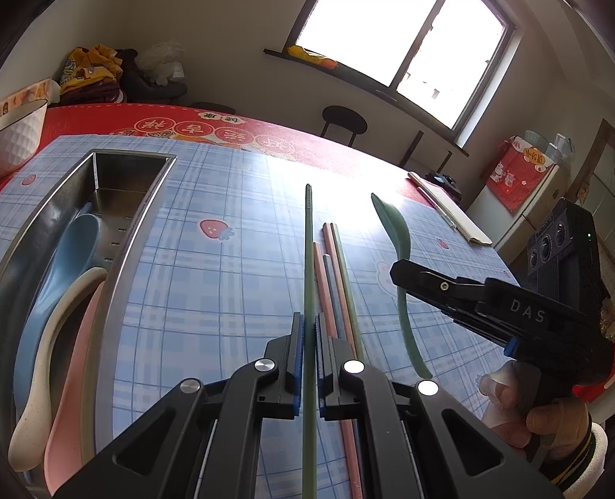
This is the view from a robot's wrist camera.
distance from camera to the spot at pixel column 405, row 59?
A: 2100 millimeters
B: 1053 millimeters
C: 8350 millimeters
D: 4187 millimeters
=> B: 1053 millimeters
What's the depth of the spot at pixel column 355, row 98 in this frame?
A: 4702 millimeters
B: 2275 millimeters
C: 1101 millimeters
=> C: 1101 millimeters
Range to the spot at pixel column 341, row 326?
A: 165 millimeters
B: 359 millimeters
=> A: 165 millimeters
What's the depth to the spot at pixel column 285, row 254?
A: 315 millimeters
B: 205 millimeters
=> B: 205 millimeters
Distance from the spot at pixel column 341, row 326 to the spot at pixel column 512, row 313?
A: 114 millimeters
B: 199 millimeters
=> A: 114 millimeters
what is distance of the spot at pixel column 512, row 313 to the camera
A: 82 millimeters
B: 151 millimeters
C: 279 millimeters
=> A: 82 millimeters
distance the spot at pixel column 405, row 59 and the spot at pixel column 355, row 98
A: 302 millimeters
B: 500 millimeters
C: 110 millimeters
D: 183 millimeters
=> B: 500 millimeters
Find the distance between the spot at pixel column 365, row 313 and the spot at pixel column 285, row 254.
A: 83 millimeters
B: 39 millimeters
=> A: 83 millimeters
